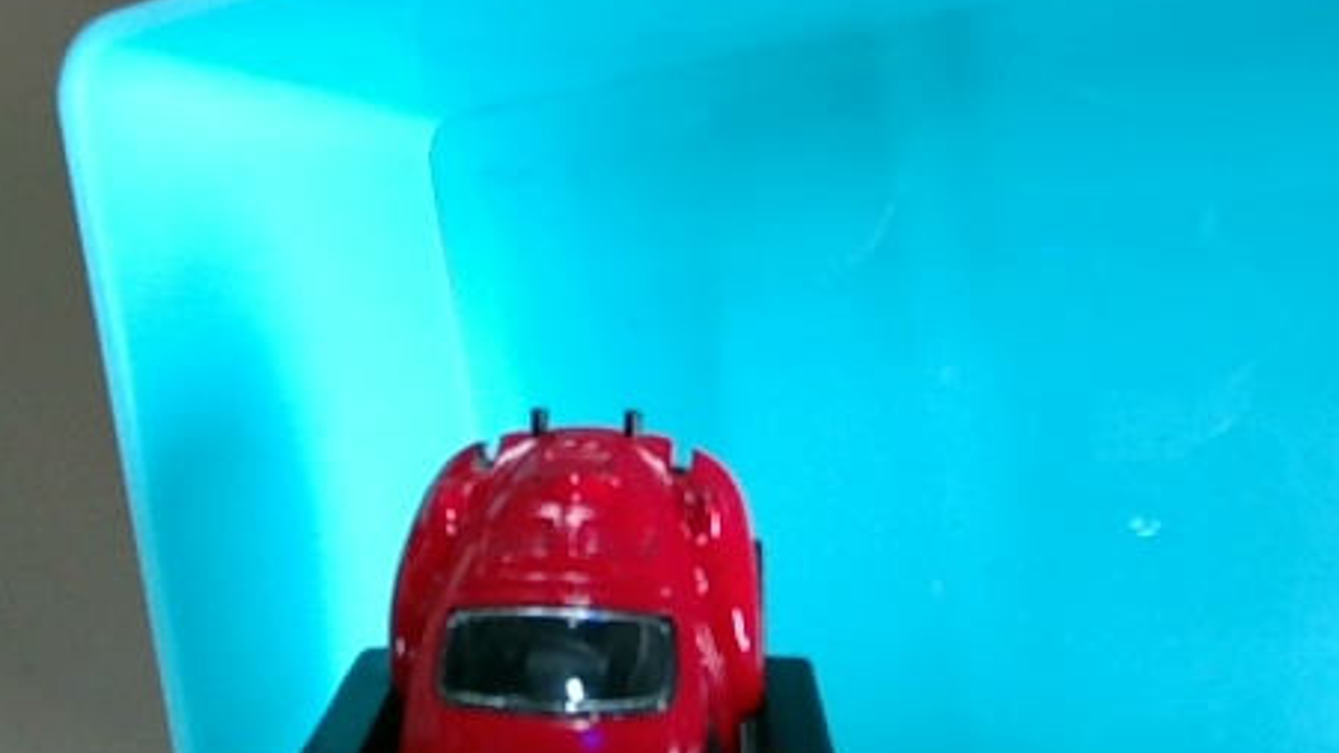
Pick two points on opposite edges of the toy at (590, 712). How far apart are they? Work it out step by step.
Real size ≈ 4.2 cm
Opposite edges: (403, 712), (757, 712)
Size in pixels = 757 - 403 = 354 px
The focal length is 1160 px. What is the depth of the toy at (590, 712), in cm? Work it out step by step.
Depth = focal length · real size / size in pixels = 1160 · 4.2 / 354 = 13.8 cm
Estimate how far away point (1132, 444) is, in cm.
22.8
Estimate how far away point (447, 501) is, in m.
0.142
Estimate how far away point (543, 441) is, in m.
0.145
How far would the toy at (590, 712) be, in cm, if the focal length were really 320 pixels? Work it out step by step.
Depth = focal length · real size / size in pixels = 320 · 4.2 / 354 = 3.8 cm
